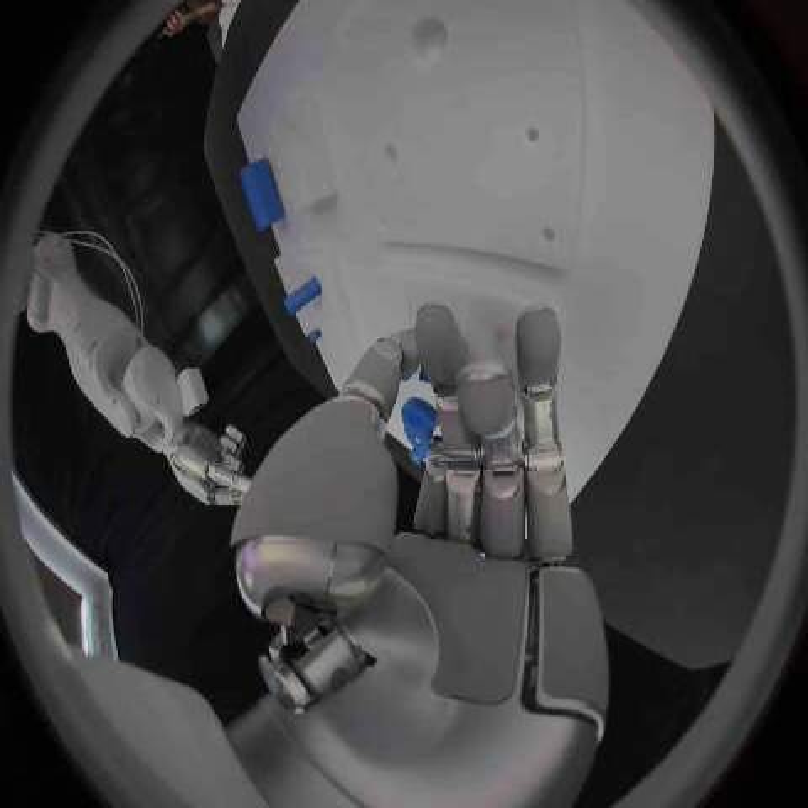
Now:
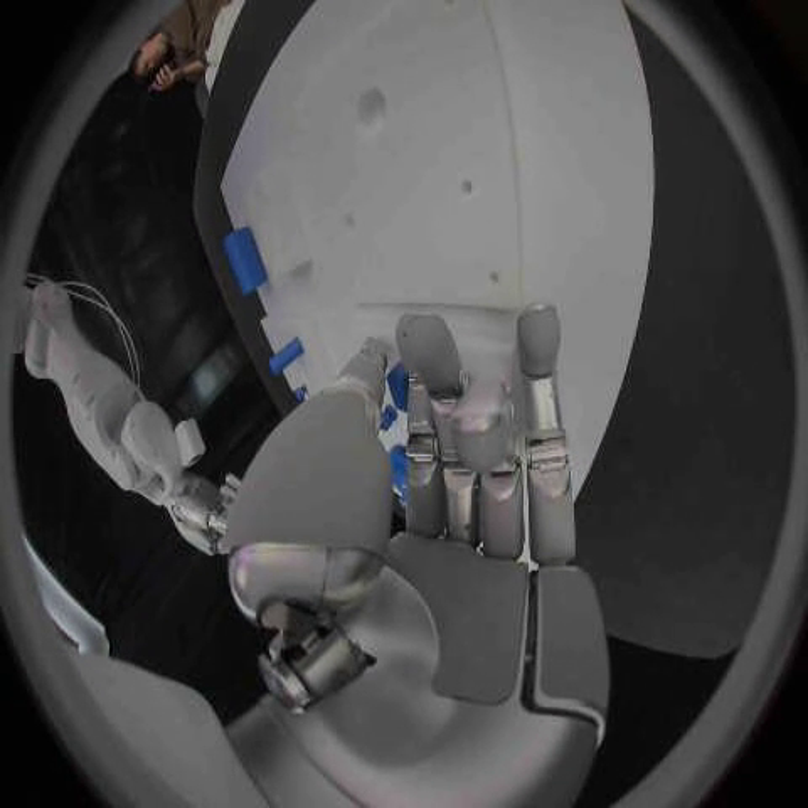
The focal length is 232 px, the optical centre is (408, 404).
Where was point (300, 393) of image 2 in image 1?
[313, 337]
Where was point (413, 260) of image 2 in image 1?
[460, 201]
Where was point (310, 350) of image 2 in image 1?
[328, 292]
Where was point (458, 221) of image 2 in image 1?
[517, 168]
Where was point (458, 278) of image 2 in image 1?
[510, 229]
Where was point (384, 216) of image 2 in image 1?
[432, 151]
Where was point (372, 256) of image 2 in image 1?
[413, 193]
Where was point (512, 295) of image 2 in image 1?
[566, 257]
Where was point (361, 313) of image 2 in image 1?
[391, 255]
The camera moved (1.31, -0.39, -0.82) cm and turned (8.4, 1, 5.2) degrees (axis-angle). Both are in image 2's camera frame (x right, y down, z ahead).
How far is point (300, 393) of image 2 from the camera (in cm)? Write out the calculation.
In image 1: (313, 337)
Lens distortion: too large to triangulate
Depth ~ 27.8 cm
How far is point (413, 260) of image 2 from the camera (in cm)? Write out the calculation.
In image 1: (460, 201)
Lens distortion: too large to triangulate
Depth ~ 10.5 cm
